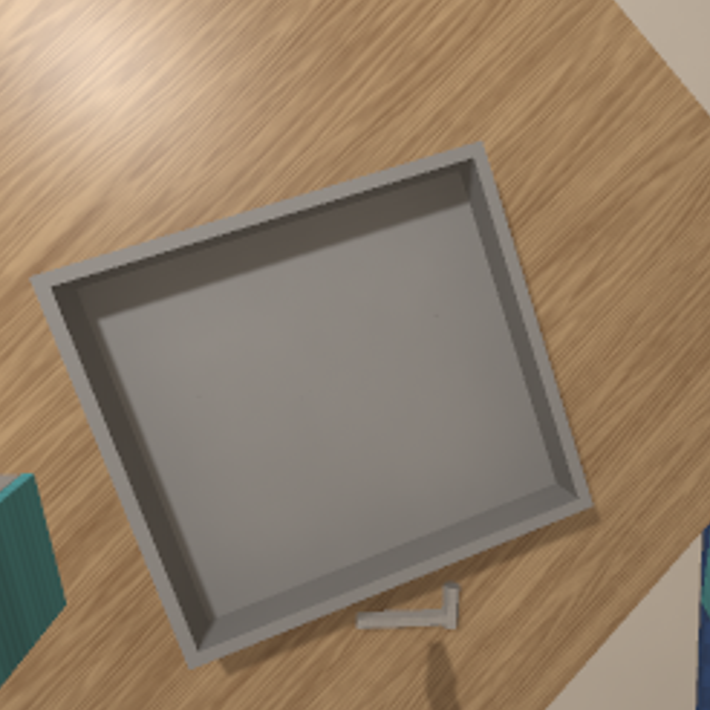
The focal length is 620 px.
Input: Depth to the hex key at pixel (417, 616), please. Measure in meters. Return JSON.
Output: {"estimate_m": 0.306}
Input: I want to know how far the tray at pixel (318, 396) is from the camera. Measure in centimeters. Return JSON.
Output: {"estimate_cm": 29.9}
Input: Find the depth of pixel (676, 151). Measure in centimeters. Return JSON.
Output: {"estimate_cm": 30.2}
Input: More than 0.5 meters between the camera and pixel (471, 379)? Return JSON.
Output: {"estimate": false}
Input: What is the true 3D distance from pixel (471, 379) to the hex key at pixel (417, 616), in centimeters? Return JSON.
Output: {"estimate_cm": 11.9}
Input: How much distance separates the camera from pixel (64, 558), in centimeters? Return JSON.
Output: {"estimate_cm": 30.1}
